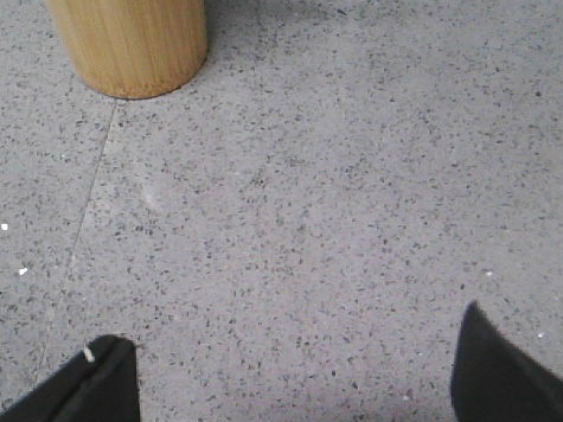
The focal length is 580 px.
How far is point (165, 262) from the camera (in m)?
0.28
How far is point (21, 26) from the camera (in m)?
0.36
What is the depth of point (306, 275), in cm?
27.9
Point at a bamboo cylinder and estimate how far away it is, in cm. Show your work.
Pixel: (125, 0)
Endpoints: (53, 20), (204, 20)
Size in pixels = 204 − 53 = 151 px
Physical size ≈ 7.7 cm
Distance from the camera = focal length × physical size ÷ size in pixels = 580 × 7.7 ÷ 151 = 29.6 cm
